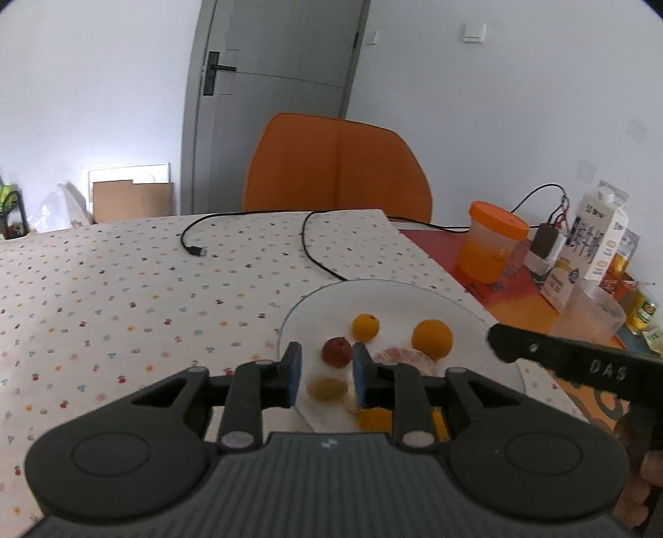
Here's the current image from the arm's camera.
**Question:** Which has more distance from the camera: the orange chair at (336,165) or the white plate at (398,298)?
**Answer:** the orange chair

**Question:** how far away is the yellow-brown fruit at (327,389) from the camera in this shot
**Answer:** about 21.7 centimeters

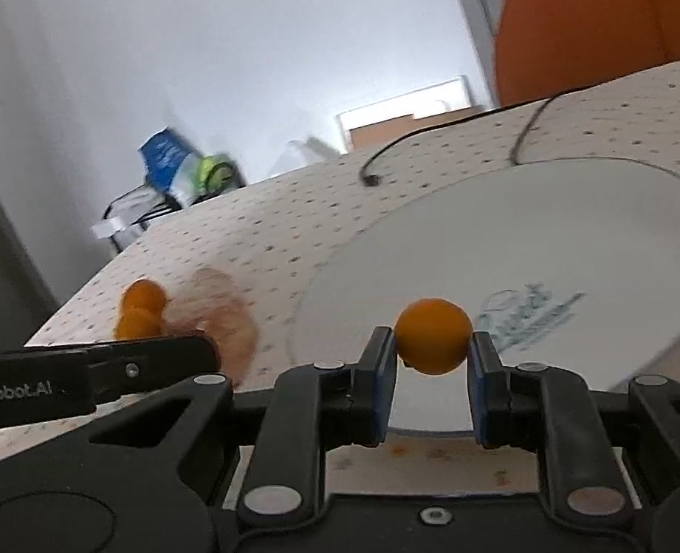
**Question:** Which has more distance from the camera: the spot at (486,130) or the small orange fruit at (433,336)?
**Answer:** the spot at (486,130)

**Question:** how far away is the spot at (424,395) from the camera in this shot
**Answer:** about 23.7 centimeters

